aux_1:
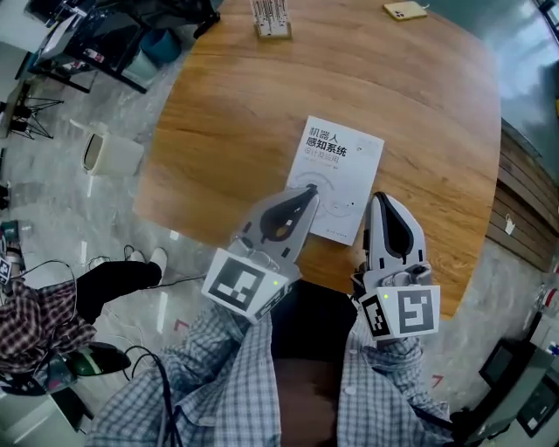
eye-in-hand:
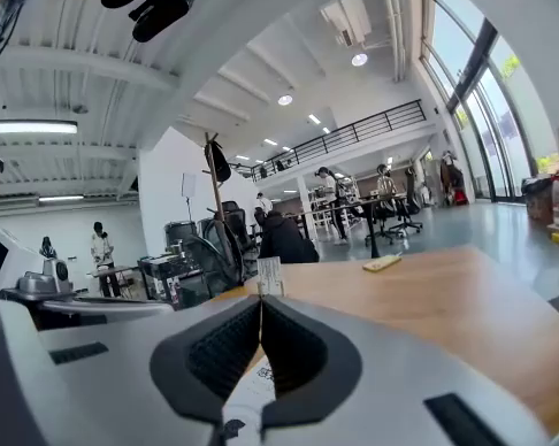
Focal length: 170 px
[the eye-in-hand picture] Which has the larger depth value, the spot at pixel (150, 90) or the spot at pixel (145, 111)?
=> The spot at pixel (145, 111), I'd say.
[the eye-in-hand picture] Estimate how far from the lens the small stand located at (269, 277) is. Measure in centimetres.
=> Depth: 63 centimetres.
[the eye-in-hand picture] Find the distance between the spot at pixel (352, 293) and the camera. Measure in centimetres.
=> That's 51 centimetres.
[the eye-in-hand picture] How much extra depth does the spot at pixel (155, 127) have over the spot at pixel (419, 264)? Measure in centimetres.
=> My estimate is 140 centimetres.
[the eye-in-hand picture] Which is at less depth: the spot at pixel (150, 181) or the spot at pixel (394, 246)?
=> The spot at pixel (394, 246) is nearer.
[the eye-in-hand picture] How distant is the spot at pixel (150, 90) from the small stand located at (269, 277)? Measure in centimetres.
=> roughly 252 centimetres
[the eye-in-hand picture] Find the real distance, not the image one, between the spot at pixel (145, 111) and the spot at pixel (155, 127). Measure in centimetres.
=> Around 27 centimetres.
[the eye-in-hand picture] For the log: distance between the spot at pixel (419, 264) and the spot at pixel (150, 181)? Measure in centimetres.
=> Roughly 362 centimetres in a straight line.
